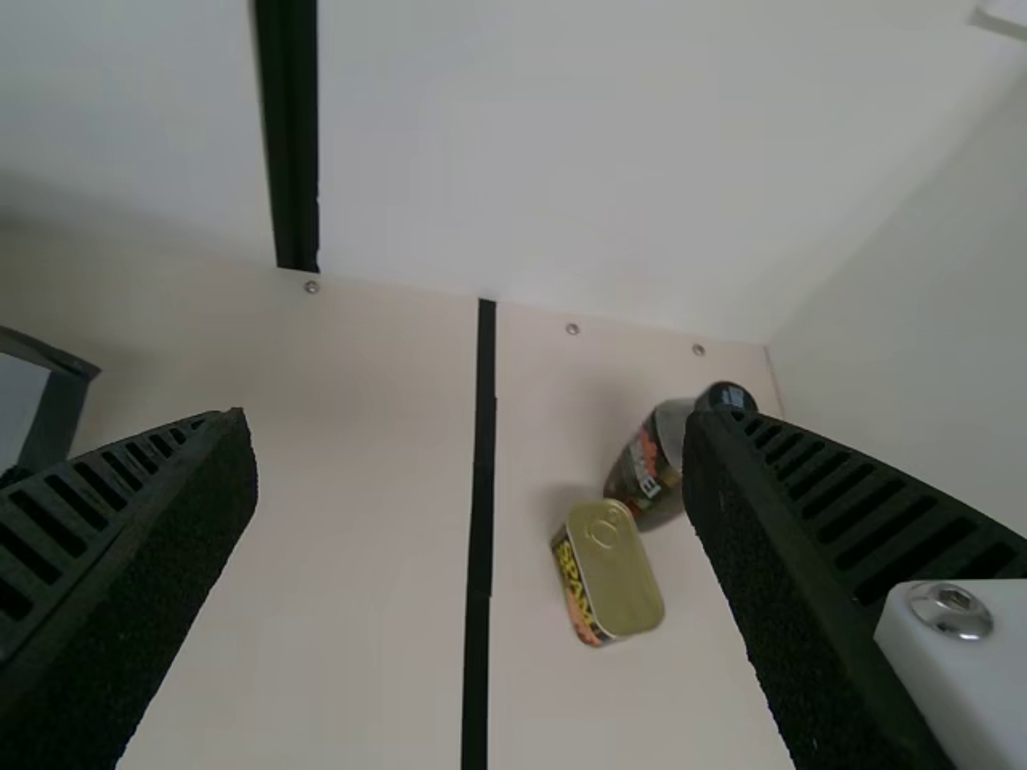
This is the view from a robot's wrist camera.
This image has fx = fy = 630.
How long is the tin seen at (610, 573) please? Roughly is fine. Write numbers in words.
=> four inches
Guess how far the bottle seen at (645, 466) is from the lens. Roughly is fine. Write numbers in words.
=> eighteen inches
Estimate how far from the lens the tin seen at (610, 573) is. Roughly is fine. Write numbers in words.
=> eighteen inches
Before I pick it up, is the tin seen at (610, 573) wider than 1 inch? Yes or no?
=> yes
